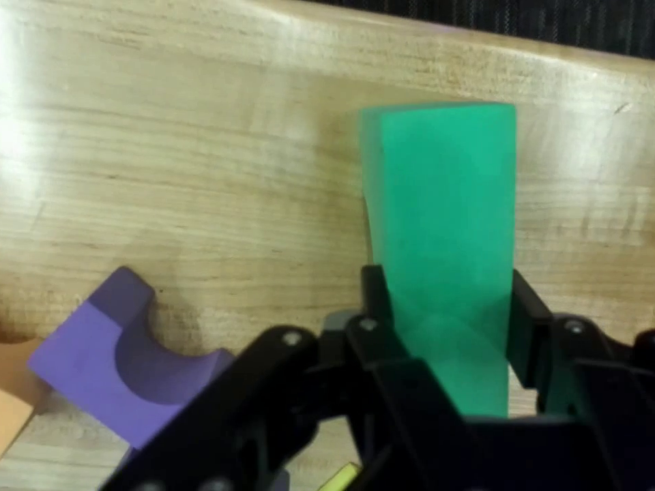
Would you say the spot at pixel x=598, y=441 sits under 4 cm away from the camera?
No.

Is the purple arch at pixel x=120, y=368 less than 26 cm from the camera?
Yes.

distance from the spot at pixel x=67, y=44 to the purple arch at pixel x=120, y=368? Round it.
12 cm.

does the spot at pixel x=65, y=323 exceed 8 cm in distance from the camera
Yes.

